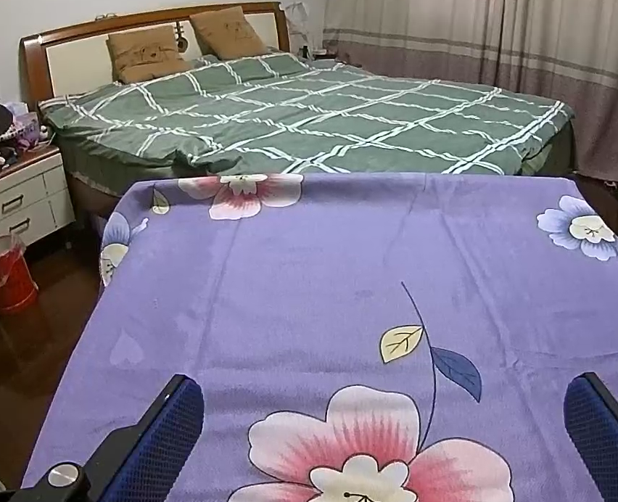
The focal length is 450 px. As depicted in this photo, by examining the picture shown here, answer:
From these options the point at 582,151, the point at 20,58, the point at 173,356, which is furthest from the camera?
the point at 582,151

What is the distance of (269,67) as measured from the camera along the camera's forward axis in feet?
8.319

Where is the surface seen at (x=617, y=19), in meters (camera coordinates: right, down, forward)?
(1.953, -1.568, 2.122)

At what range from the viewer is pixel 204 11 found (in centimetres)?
250.4

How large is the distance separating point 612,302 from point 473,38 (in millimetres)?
3058

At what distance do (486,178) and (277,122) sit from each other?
3.717 feet

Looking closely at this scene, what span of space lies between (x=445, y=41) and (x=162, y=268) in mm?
3172

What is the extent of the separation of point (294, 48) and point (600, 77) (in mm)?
2298

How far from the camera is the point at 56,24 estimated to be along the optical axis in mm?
1870

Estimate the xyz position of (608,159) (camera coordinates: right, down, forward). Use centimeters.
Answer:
(200.7, -64.1, 249.1)

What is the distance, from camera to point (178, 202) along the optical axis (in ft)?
1.940

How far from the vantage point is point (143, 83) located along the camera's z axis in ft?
6.656

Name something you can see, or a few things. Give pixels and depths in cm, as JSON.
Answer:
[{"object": "green checked bed", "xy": [309, 115], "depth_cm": 167.9}, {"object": "nightstand", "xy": [13, 202], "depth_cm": 165.6}, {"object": "purple flowered tablecloth", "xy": [352, 275], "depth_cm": 43.8}]

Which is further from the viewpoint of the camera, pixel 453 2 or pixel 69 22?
pixel 453 2

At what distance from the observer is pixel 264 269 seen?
45.3 cm

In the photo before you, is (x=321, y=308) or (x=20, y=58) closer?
(x=321, y=308)

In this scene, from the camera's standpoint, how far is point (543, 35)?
2502mm

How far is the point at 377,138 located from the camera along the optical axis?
4.594ft
